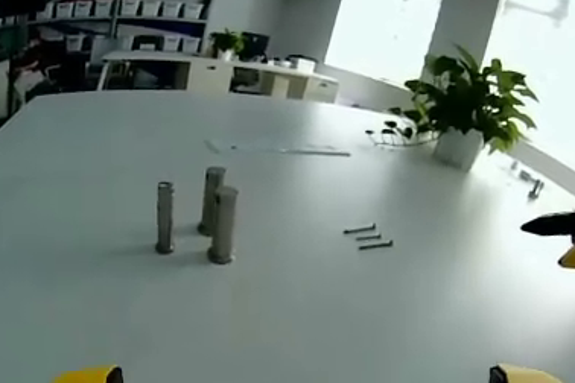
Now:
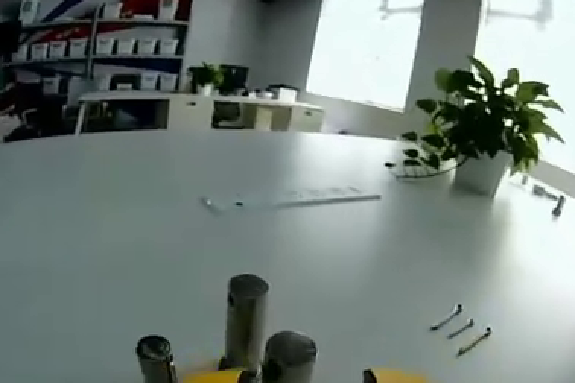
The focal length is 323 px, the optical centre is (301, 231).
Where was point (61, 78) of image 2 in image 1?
[85, 36]
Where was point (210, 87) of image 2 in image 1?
[231, 53]
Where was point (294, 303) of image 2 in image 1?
[253, 204]
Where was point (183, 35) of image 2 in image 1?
[208, 1]
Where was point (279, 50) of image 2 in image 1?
[301, 22]
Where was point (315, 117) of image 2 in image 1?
[330, 89]
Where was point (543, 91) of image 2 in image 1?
[521, 81]
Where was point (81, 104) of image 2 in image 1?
[104, 62]
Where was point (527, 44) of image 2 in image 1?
[541, 39]
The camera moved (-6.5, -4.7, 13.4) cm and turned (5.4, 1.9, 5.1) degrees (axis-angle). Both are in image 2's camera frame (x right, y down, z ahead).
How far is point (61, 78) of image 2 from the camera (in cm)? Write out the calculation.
In image 1: (85, 36)
Lens distortion: too large to triangulate
Depth ≈ 320.3 cm
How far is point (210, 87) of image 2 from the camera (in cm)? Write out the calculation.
In image 1: (231, 53)
Lens distortion: too large to triangulate
Depth ≈ 287.0 cm
